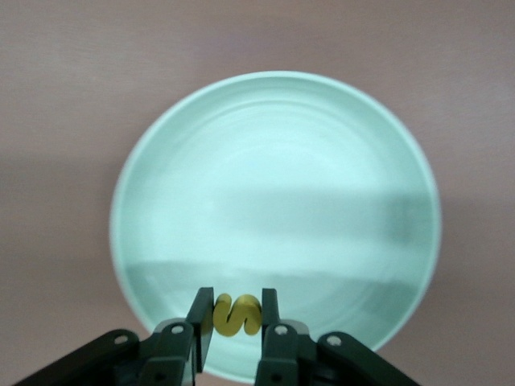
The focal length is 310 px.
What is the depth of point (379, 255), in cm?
20.8
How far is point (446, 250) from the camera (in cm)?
21.9
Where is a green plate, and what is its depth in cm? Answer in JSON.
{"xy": [278, 217], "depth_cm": 20.7}
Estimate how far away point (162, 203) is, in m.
0.198
